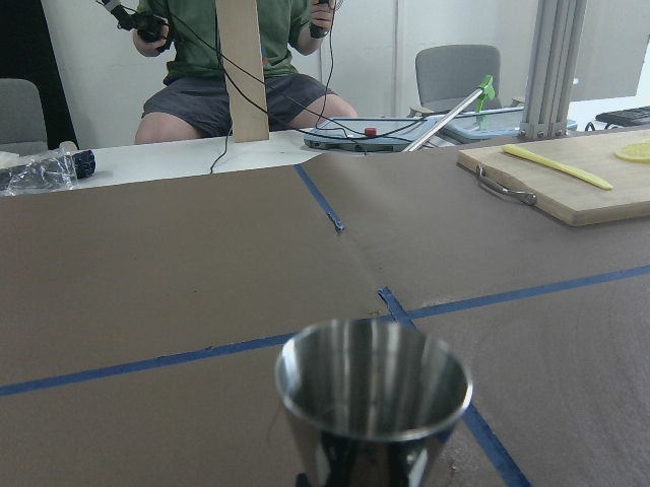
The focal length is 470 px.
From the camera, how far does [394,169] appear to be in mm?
640

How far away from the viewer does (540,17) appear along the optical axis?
2.177 feet

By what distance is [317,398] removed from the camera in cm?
18.8

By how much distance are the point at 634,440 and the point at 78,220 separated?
53.9 centimetres

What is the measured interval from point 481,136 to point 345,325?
997 millimetres

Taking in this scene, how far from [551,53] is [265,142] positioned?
73.9cm

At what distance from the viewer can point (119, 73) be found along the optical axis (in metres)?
2.215

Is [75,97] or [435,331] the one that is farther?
[75,97]

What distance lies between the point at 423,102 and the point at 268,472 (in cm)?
232.2

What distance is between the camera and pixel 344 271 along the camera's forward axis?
0.400 m

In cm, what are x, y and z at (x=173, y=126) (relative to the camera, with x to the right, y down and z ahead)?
(-43.7, -34.5, 135.6)

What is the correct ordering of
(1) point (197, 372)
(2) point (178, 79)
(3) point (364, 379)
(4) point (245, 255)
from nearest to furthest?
(3) point (364, 379) < (1) point (197, 372) < (4) point (245, 255) < (2) point (178, 79)

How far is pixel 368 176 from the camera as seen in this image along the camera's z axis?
0.623 m

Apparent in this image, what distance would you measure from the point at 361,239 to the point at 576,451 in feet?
0.861

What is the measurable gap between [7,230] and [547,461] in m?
0.550

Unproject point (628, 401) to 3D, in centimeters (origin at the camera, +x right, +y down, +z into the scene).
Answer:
(16.6, 8.5, 25.7)

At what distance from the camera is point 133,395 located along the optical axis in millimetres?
279

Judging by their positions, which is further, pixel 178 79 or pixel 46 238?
pixel 178 79

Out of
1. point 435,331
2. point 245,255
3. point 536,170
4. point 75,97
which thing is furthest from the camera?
point 75,97

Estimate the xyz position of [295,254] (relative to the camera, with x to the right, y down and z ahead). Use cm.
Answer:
(-2.8, 0.7, 43.3)

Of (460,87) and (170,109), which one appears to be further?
(460,87)

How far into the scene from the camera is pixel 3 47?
1.990 meters

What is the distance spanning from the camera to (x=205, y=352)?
312mm
